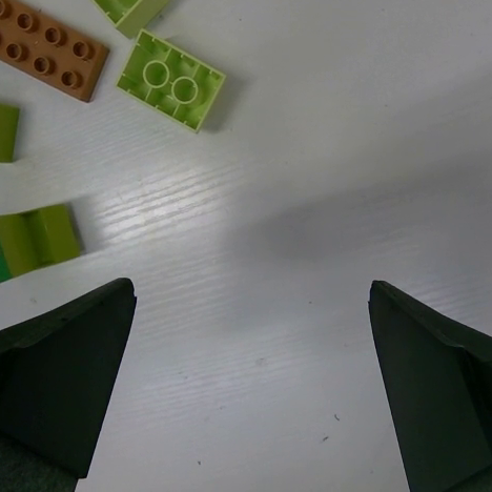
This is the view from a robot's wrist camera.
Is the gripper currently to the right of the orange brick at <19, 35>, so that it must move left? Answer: yes
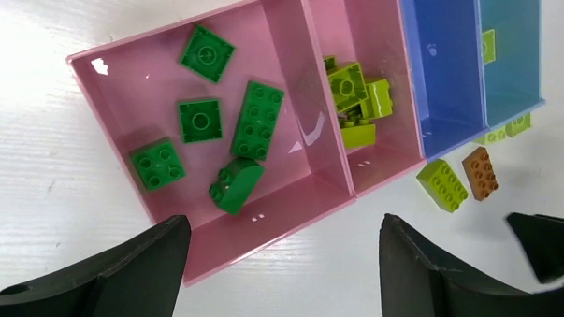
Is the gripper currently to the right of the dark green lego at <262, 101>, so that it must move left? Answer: yes
